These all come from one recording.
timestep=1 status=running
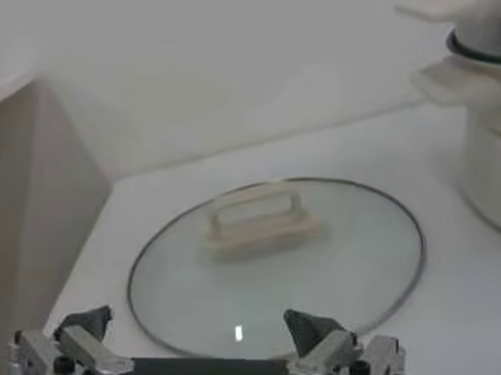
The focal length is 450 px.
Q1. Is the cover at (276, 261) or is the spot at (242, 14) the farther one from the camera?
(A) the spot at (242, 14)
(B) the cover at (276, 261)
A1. A

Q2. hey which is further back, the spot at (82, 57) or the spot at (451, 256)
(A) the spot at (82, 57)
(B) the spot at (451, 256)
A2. A

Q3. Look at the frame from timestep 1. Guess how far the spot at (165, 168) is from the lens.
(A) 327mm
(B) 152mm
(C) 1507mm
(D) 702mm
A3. D

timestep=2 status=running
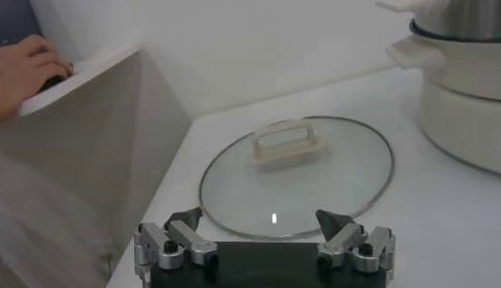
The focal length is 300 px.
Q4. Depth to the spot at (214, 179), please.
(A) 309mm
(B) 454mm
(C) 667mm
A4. B

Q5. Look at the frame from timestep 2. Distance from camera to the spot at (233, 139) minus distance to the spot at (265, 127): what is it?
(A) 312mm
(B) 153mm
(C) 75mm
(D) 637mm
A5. B

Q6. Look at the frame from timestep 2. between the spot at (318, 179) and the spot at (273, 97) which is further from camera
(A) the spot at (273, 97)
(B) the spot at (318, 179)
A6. A

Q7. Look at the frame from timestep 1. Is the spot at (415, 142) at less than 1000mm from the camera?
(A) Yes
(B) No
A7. A

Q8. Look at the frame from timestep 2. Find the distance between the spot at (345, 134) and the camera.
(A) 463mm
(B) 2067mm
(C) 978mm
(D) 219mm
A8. A

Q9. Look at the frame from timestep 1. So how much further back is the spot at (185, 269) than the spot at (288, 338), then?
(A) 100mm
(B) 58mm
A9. A

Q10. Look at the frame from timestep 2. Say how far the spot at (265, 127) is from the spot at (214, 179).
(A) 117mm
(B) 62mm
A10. A

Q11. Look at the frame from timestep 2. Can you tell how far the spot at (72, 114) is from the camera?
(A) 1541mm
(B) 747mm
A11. B

